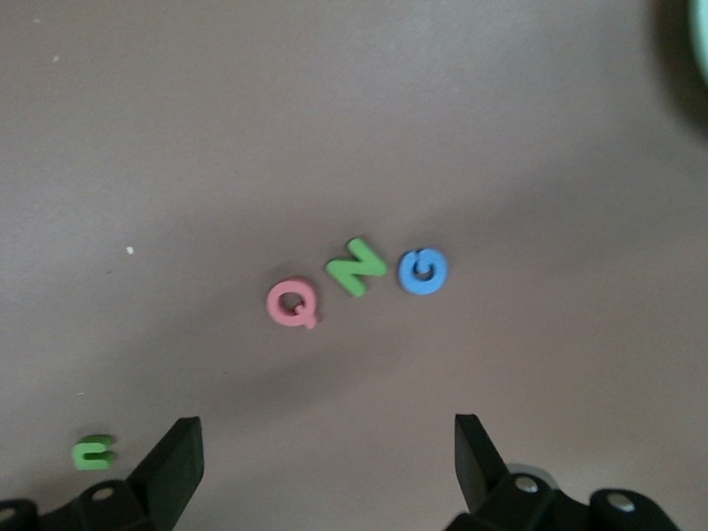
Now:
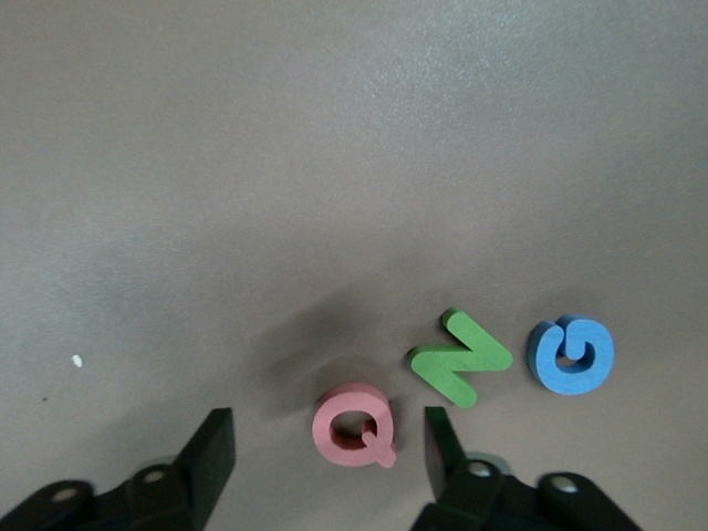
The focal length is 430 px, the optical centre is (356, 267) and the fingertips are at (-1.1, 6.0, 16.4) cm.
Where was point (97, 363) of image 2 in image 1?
[142, 254]
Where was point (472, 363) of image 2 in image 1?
[362, 270]
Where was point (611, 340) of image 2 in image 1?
[445, 262]
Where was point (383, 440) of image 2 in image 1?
[308, 311]
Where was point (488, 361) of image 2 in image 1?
[371, 269]
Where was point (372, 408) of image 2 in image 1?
[303, 291]
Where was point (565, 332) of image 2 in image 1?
[418, 256]
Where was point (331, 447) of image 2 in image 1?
[276, 313]
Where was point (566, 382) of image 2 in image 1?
[417, 286]
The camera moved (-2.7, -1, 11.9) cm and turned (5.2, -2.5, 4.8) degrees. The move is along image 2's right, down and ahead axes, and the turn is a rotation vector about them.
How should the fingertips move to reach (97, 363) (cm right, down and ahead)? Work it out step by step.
In image 1: (142, 254)
Lens distortion: small
With the camera's turn undone = (142, 254) rotated by (-5.2, 2.5, -4.8) degrees = (166, 310)
Shift in x = 166 − 97 = 69 px
Pixels from centre = 166 − 356 = -190 px
Depth = (focal length × move right − pixels from centre × move ahead) ÷ shift = (430 × (-2.7) − (-190) × 11.9) ÷ 69 = (-1161 − (-2261)) ÷ 69 = 1100 ÷ 69 = 15.9 cm
Right of the camera = (x − centre x) × depth ÷ focal length = (97 − 356) × 15.9 ÷ 430 = -9.6 cm
Down from the camera = (y − centre y) × depth ÷ focal length = (363 − 267) × 15.9 ÷ 430 = 3.5 cm
From the fingertips = (right, down, depth) − fingertips = (-9.6, 3.5, 15.9) − (-1.1, 6.0, 16.4) = (-8.5, -2.5, -0.5) cm
Between the fingers? no
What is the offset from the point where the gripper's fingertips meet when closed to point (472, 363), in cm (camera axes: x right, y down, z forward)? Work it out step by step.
In image 1: (362, 270)
Lens distortion: small
With the camera's turn undone = (362, 270) rotated by (-5.2, 2.5, -4.8) degrees = (383, 308)
Shift in x = 383 − 472 = -89 px
Pixels from centre = 383 − 356 = 27 px
Depth = (focal length × move right − pixels from centre × move ahead) ÷ shift = (430 × (-2.7) − 27 × 11.9) ÷ (-89) = (-1161 − 321.3) ÷ (-89) = -1482.3 ÷ (-89) = 16.7 cm
Right of the camera = (x − centre x) × depth ÷ focal length = (472 − 356) × 16.7 ÷ 430 = 4.5 cm
Down from the camera = (y − centre y) × depth ÷ focal length = (363 − 267) × 16.7 ÷ 430 = 3.7 cm
From the fingertips = (right, down, depth) − fingertips = (4.5, 3.7, 16.7) − (-1.1, 6.0, 16.4) = (5.6, -2.3, 0.3) cm
Between the fingers? no
